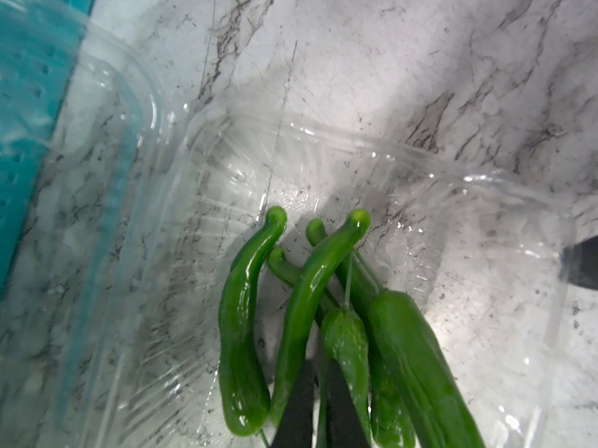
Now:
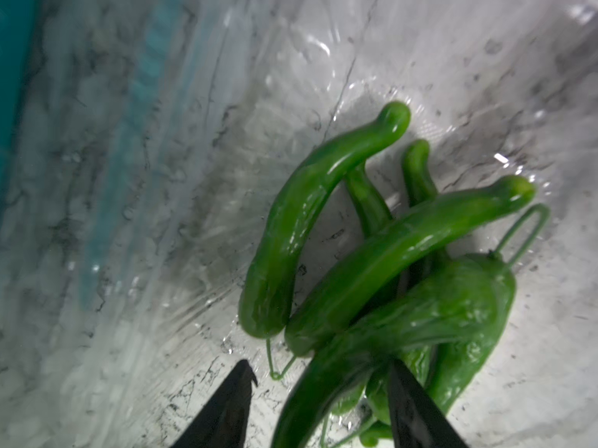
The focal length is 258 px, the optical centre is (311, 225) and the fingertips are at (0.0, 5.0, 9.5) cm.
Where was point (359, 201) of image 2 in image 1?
[281, 277]
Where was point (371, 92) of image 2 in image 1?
[287, 194]
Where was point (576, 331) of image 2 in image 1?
[495, 340]
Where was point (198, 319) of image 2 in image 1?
[172, 415]
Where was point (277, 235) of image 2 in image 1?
[228, 331]
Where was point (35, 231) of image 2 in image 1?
[17, 368]
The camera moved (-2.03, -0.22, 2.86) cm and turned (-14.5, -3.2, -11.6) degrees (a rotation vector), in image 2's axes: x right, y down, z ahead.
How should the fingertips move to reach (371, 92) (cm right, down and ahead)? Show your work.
Same point in image 1: (287, 194)
Lens distortion: small
Corrected for the turn = (287, 194) rotated by (14.5, 3.2, 11.6) degrees = (314, 122)
Disparity in x = 314 - 371 = -57 px
Pixels from centre = 314 - 311 = 3 px
Depth = (focal length * move right - pixels from centre * move ahead) / disparity = (258 * (-2.03) - 3 * 2.86) / (-57) = (-523.74 - 8.58) / (-57) = -532.32 / (-57) = 9.3 cm
Right of the camera ~ 2.1 cm
Down from the camera ~ -4.5 cm
Offset = (right, down, depth) - fingertips = (2.1, -4.5, 9.3) - (0.0, 5.0, 9.5) = (2.1, -9.5, -0.2) cm
Between the fingers? no
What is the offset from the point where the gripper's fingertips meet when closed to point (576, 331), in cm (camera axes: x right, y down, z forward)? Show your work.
Same point in image 1: (495, 340)
Lens distortion: small
Corrected for the turn = (495, 340) rotated by (14.5, 3.2, 11.6) degrees = (480, 305)
Disparity in x = 480 - 576 = -96 px
Pixels from centre = 480 - 311 = 169 px
Depth = (focal length * move right - pixels from centre * move ahead) / disparity = (258 * (-2.03) - 169 * 2.86) / (-96) = (-523.74 - 483.34) / (-96) = -1007.08 / (-96) = 10.5 cm
Right of the camera ~ 10.8 cm
Down from the camera ~ 4.1 cm
Offset = (right, down, depth) - fingertips = (10.8, 4.1, 10.5) - (0.0, 5.0, 9.5) = (10.8, -0.9, 1.0) cm
Between the fingers? no
